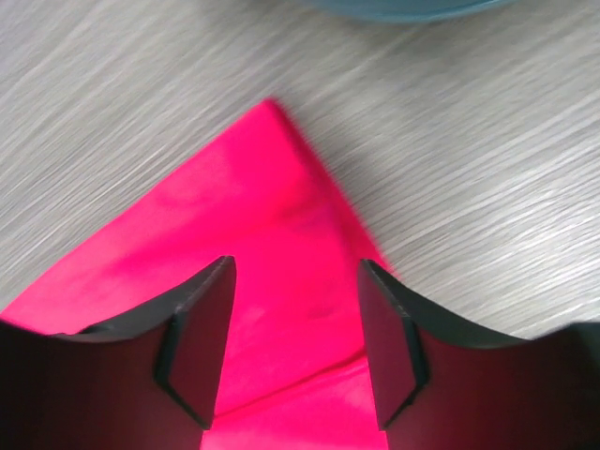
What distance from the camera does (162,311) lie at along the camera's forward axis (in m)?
0.09

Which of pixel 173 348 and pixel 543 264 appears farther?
pixel 543 264

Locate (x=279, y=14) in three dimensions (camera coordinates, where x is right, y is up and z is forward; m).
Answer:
(-0.012, 0.113, 0.196)

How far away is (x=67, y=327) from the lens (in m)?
0.26

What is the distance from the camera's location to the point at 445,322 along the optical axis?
0.08 m

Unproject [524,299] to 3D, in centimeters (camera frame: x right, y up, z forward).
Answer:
(10.9, -3.7, 17.8)

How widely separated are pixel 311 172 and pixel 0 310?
267 millimetres

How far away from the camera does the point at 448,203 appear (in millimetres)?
183

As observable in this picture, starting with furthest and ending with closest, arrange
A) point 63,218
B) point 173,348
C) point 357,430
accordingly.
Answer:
point 63,218
point 357,430
point 173,348

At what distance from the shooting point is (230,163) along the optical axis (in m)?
0.21

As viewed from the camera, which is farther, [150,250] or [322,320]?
[150,250]

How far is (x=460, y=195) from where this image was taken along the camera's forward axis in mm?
181

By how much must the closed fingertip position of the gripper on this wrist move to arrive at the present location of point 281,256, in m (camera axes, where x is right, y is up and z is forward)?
(-0.008, 0.000, 0.060)

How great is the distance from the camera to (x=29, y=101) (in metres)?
0.25

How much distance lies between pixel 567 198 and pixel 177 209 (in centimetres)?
20.5

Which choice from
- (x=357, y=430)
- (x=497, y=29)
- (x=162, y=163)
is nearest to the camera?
(x=497, y=29)

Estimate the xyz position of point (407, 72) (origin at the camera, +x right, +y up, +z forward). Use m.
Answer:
(0.053, 0.075, 0.182)

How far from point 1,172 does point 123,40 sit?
137mm

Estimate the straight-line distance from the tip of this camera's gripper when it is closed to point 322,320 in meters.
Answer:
0.07

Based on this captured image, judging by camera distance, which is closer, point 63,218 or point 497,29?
point 497,29

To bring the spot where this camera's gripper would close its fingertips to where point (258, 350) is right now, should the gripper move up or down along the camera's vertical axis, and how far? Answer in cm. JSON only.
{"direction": "down", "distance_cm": 5.7}

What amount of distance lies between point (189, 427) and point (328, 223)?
126 mm

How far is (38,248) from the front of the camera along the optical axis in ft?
0.86

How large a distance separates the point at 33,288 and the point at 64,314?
0.03 meters

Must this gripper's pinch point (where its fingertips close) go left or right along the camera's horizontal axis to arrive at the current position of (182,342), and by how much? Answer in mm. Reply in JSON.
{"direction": "left", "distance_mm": 25}

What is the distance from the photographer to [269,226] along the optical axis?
0.21 metres
